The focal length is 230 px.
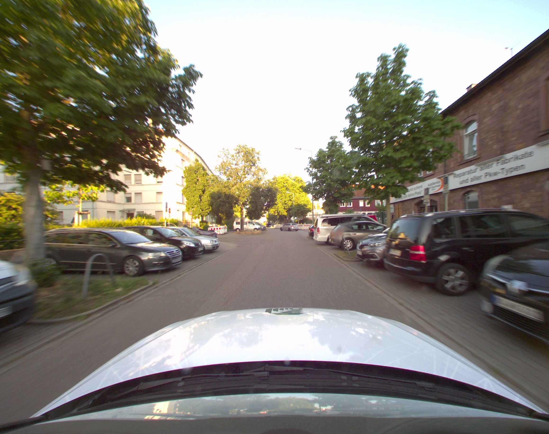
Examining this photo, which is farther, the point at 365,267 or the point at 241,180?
the point at 241,180

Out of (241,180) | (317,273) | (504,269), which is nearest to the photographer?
(504,269)

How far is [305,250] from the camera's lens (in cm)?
1239

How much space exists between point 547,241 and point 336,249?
9166mm

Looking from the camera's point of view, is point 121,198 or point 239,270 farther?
point 121,198

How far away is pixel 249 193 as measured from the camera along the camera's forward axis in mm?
30828

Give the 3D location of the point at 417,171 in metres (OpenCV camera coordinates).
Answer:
(5.69, -1.77, 8.98)

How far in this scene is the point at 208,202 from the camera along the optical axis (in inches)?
1285

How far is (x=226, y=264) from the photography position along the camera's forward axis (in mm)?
8905

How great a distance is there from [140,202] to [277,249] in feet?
110

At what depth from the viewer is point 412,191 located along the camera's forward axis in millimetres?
18169

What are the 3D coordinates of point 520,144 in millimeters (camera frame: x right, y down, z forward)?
(10471, -3028, 9506)

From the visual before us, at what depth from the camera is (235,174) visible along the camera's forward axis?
3311 cm

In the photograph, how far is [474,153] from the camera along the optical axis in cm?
1220

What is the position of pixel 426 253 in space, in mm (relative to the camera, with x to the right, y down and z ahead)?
(2998, 707, 4440)

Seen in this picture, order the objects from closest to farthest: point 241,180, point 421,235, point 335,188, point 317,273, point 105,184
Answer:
point 421,235 → point 317,273 → point 105,184 → point 335,188 → point 241,180

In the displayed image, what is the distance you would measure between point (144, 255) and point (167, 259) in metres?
0.66

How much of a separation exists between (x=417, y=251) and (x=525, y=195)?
9148 mm

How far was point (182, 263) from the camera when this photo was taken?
863 centimetres

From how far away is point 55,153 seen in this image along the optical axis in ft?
18.9

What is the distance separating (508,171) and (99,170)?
1606 cm

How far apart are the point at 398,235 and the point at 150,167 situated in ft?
25.3

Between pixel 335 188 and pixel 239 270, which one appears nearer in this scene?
pixel 239 270
